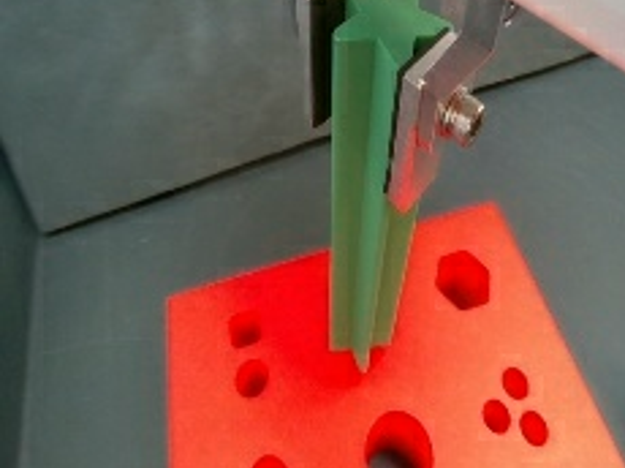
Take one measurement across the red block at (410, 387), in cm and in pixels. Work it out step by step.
Actual size ≈ 23.8 cm
Opposite edges: (169, 387), (585, 387)
Apparent size = 585 - 169 = 416 px
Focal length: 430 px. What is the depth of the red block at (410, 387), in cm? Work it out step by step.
Distance from the camera = focal length · actual size / apparent size = 430 · 23.8 / 416 = 24.6 cm
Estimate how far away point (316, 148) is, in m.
0.407
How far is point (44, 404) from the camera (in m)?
0.288
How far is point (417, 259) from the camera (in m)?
0.285
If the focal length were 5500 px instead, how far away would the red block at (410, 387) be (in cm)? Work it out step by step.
Distance from the camera = focal length · actual size / apparent size = 5500 · 23.8 / 416 = 314.7 cm
